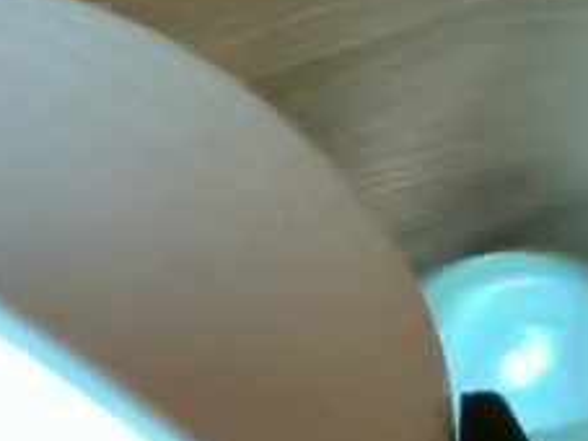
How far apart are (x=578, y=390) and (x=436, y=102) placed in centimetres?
14.9

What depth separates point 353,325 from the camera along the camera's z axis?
7.6 centimetres

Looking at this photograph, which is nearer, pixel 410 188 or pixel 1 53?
pixel 1 53

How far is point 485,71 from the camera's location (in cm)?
38.9

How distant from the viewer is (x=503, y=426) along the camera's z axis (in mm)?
82

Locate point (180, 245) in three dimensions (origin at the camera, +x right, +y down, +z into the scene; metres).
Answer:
(-0.009, 0.002, 0.069)

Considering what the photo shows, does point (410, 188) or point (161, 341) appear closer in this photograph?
point (161, 341)

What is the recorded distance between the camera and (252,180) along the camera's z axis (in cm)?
8.0

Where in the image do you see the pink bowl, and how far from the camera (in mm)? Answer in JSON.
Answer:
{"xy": [3, 242], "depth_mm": 61}

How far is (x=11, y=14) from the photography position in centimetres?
8.5

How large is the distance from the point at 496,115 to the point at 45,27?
0.328 m

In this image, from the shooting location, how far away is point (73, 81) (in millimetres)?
78

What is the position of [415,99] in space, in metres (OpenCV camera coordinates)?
(0.060, -0.059, 0.404)

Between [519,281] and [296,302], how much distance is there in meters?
0.332

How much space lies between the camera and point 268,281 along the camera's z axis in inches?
2.83

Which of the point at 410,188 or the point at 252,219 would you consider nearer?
the point at 252,219

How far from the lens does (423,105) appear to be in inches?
15.83

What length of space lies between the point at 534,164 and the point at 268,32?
0.502 feet
